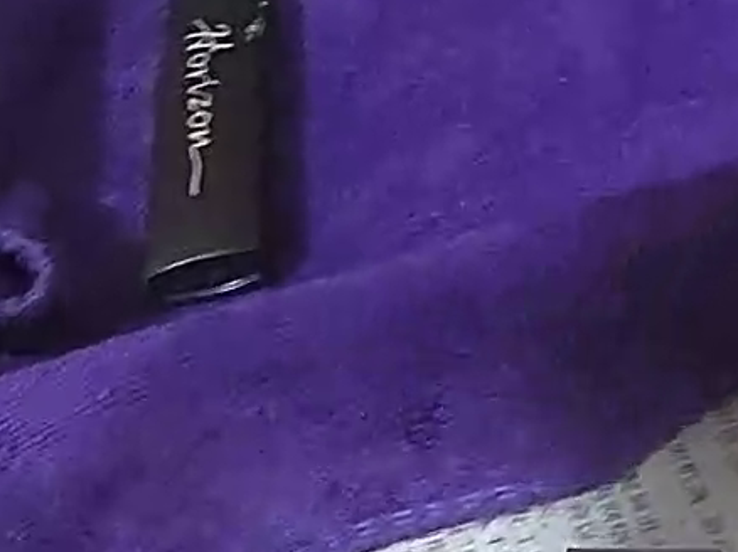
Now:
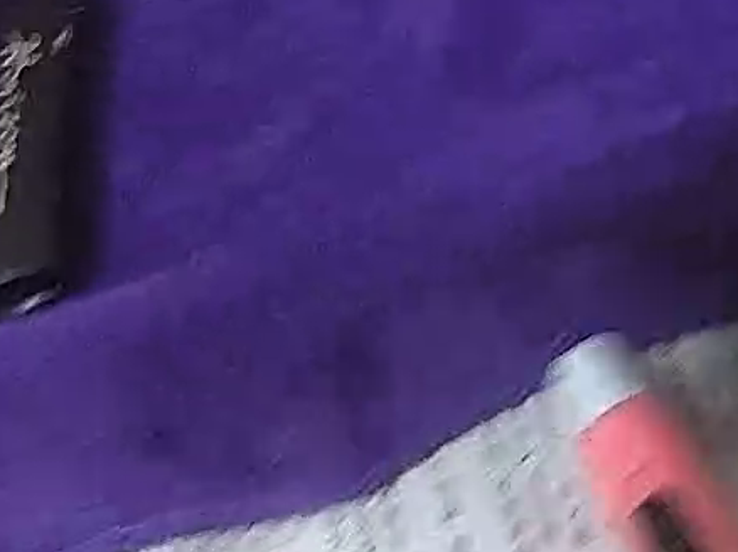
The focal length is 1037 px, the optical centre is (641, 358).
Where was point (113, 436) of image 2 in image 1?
[366, 420]
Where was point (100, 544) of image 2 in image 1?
out of view
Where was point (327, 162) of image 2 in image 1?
[515, 170]
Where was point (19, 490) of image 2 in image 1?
[245, 486]
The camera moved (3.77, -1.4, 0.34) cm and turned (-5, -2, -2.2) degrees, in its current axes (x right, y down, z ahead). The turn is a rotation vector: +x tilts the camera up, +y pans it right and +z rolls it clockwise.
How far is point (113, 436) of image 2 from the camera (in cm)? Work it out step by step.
In image 1: (366, 420)
Lens distortion: too large to triangulate
Estimated depth ≈ 11.8 cm
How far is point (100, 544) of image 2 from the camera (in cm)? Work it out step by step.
In image 1: out of view, so can't triangulate
Estimated depth ≈ 13.0 cm
